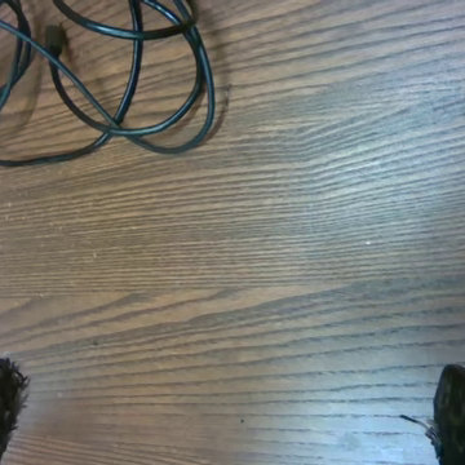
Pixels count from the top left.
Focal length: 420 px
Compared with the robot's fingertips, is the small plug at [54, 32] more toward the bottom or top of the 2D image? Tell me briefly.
The small plug at [54, 32] is closer to the top edge than the robot's fingertips.

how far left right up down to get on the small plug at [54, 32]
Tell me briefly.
Go 0.134 metres to the left and 0.076 metres up.

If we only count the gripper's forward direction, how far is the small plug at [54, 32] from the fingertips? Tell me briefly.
Around 0.267 metres forward.

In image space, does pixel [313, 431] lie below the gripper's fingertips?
Yes.

